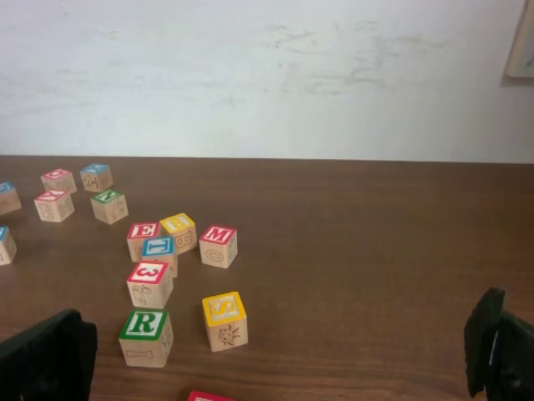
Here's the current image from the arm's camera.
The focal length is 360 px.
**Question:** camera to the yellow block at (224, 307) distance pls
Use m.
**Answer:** Around 0.289 m

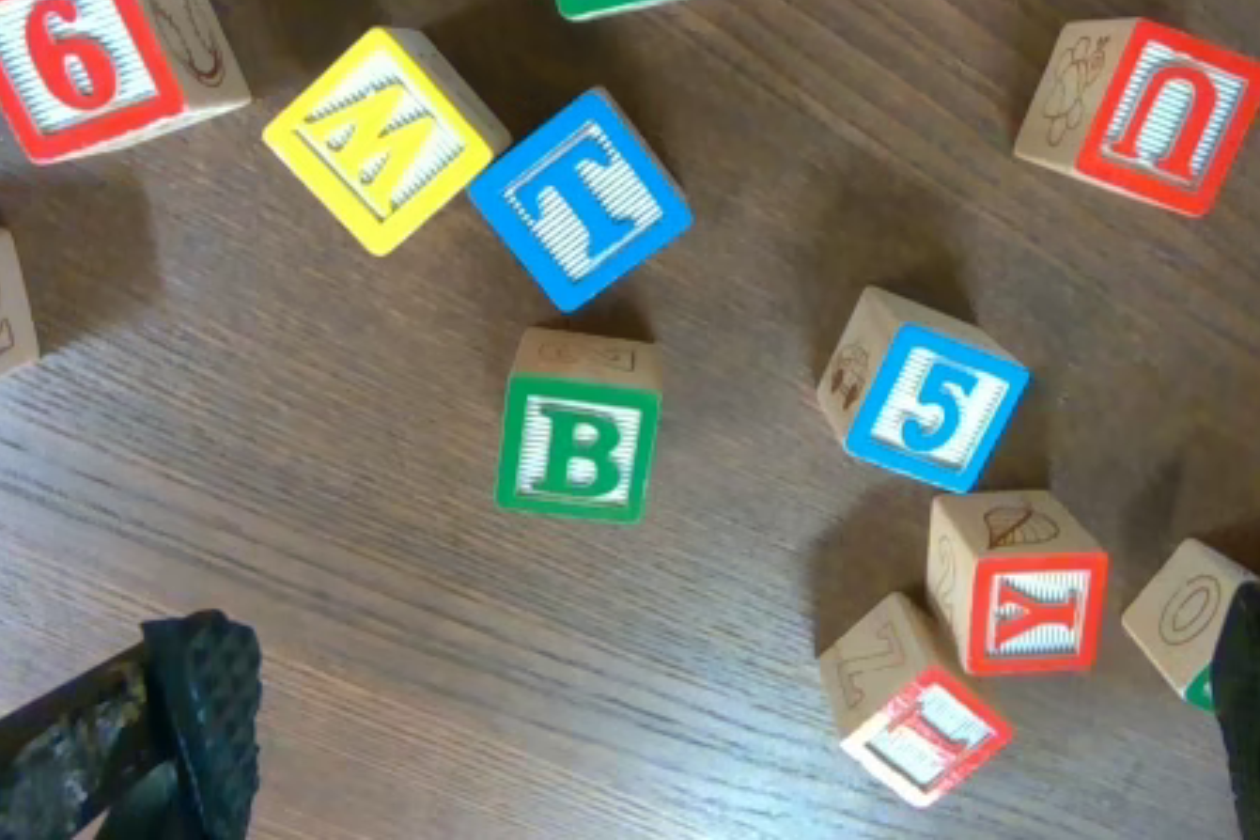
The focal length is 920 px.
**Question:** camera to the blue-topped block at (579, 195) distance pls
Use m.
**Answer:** Around 0.168 m

